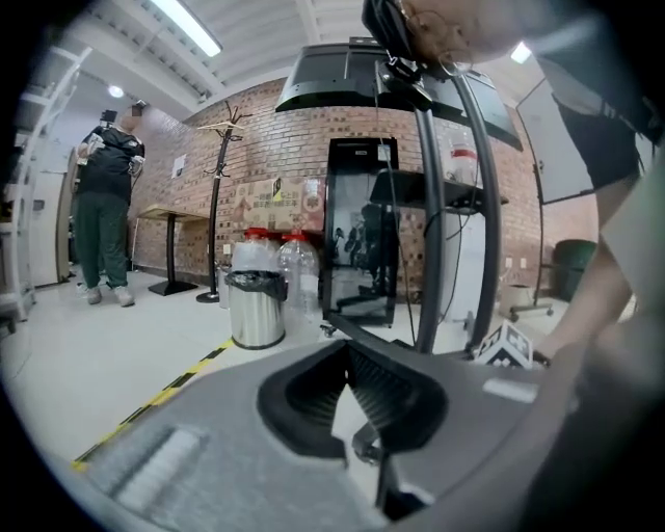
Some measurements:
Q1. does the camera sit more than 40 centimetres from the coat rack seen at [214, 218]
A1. yes

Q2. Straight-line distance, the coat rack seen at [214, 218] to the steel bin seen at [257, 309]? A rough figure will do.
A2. 93 centimetres

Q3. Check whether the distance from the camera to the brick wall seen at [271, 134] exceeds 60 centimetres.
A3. yes

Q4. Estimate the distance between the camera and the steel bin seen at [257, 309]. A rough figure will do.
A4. 50 centimetres

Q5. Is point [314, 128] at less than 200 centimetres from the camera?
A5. yes

